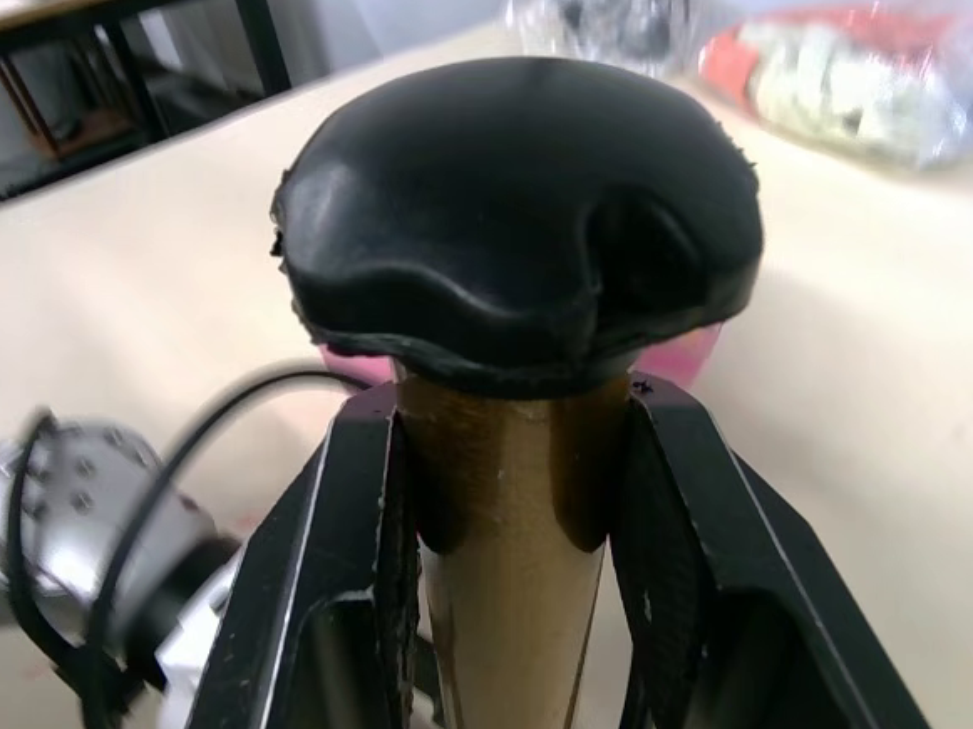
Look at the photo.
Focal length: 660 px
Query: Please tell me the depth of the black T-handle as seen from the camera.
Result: I'd estimate 5.8 centimeters.
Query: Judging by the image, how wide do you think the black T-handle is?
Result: About 4.7 centimeters.
